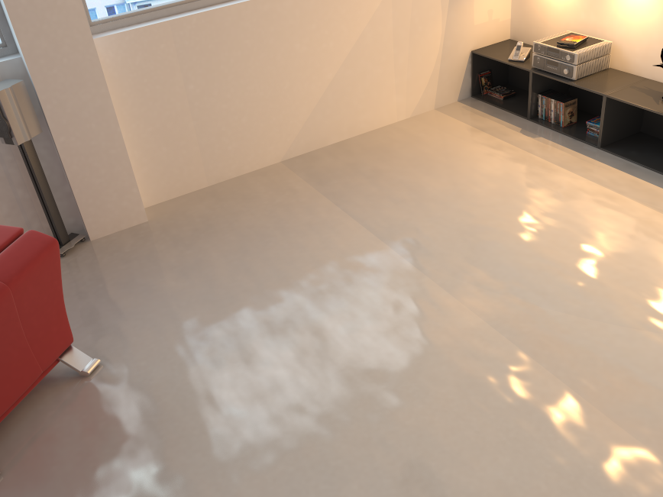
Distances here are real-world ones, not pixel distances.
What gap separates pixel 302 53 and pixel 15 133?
6.65 ft

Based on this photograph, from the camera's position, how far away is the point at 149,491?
273 cm

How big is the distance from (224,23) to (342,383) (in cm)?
264

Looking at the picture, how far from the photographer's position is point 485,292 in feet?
11.7

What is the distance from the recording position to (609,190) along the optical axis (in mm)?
4295

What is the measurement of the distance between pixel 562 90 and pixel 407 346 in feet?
9.89

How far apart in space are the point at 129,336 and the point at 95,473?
2.95 feet

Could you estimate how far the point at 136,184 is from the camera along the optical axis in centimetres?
447

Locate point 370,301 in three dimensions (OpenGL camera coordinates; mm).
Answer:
(210, -282, -3618)

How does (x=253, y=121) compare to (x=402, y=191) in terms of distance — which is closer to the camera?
(x=402, y=191)

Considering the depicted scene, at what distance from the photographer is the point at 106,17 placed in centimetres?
425

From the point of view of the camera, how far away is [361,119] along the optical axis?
212 inches

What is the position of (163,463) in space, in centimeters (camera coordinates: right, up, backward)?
(-71, -91, -284)

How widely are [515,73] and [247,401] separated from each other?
4.01 meters

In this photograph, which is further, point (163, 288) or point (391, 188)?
point (391, 188)

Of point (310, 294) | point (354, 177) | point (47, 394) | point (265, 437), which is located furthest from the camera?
point (354, 177)

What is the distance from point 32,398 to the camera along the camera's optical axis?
327cm

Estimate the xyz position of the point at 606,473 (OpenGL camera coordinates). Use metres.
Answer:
(1.04, -0.85, -2.58)

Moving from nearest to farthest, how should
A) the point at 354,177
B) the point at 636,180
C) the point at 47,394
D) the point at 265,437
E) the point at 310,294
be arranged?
the point at 265,437 → the point at 47,394 → the point at 310,294 → the point at 636,180 → the point at 354,177

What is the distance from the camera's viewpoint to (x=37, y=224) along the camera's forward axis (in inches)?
176

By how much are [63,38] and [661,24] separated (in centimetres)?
375

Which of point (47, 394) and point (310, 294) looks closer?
point (47, 394)

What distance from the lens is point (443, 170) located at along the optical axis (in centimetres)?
476
